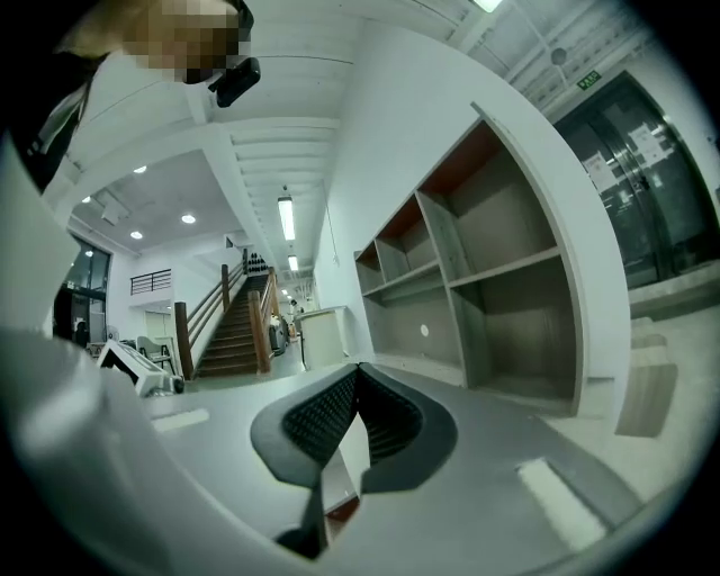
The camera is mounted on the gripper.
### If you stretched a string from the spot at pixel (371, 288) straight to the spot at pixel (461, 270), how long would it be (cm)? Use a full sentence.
The 3D distance between the spot at pixel (371, 288) and the spot at pixel (461, 270) comes to 60.3 centimetres.

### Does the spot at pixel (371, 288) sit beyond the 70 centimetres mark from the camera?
yes

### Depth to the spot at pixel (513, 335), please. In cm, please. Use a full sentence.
From the viewpoint of this photo, the spot at pixel (513, 335) is 33.5 centimetres away.

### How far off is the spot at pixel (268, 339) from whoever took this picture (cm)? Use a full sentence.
The distance from the camera to the spot at pixel (268, 339) is 288.3 centimetres.

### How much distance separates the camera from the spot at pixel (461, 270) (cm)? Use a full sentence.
Relative to the camera, the spot at pixel (461, 270) sits at a depth of 40.9 centimetres.

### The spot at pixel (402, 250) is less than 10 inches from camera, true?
no

